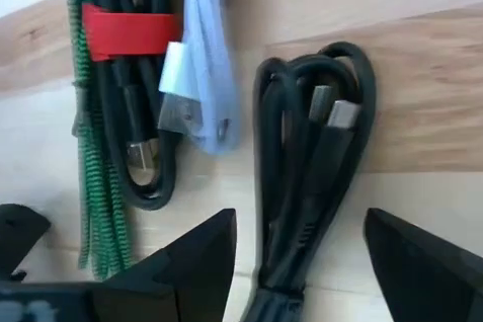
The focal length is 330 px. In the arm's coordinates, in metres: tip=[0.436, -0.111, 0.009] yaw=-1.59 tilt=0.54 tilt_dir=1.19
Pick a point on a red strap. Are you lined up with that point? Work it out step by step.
Red strap: at (136, 35)
Where the gripper would land: (304, 223)
Gap right in the picture ≈ -0.054 m
Gap up in the picture ≈ 0.062 m
Picture right, in the arm's axes = (cos(yaw), sin(yaw)) = (cos(-1.59), sin(-1.59)) = (-0.019, -1.000)
Picture up, in the arm's axes = (-sin(yaw), cos(yaw)) = (1.000, -0.019)
Move = gap right × picture right + gap up × picture up = -0.054 × (-0.019, -1.000) + 0.062 × (1.000, -0.019) = (0.063, 0.053) m
Target = tip + move = (0.436, -0.111) + (0.063, 0.053) = (0.499, -0.058) m
Distance to move = √(0.063² + 0.053²) = 0.082 m
Lined up (within 0.02 m)? 0.082 ≥ 0.02, so no
